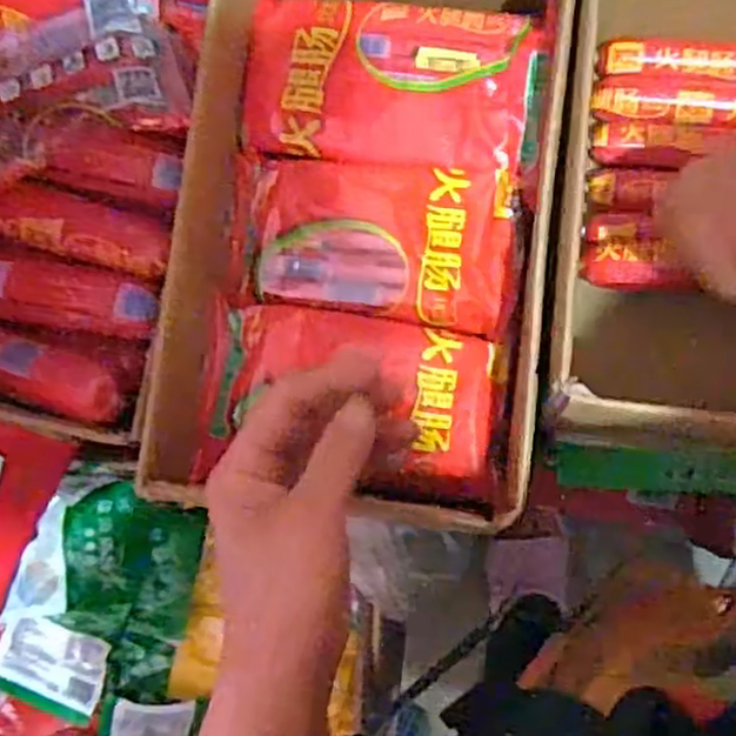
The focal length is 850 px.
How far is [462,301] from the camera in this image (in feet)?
1.603

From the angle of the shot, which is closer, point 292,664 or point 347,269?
point 292,664

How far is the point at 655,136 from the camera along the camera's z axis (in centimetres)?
52.4

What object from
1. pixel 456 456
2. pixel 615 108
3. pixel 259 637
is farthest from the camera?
pixel 615 108

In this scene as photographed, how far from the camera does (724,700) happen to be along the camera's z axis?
280mm

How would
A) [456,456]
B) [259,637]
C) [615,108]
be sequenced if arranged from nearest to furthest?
1. [259,637]
2. [456,456]
3. [615,108]

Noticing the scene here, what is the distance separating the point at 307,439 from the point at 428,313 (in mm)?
152

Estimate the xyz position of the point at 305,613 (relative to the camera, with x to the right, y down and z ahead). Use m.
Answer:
(-0.024, 0.096, 0.342)

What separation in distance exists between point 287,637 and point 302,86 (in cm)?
32.0

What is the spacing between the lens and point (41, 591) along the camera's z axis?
74.6cm

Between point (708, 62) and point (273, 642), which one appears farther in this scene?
point (708, 62)

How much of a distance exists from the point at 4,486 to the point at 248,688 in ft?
0.921

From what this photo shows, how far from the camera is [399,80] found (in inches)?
19.36

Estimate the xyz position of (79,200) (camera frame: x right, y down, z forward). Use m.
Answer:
(-0.179, -0.105, 0.541)

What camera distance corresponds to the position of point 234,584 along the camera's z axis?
34.3cm

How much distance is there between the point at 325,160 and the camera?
1.675 feet

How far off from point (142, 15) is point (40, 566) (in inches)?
17.94

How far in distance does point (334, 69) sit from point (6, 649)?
1.860 ft

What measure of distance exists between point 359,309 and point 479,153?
115 mm

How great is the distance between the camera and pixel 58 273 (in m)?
0.558

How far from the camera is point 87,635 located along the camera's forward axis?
2.481 feet

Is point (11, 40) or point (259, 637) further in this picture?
point (11, 40)

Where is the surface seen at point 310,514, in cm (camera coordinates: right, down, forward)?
(-2.3, 6.0, 35.3)
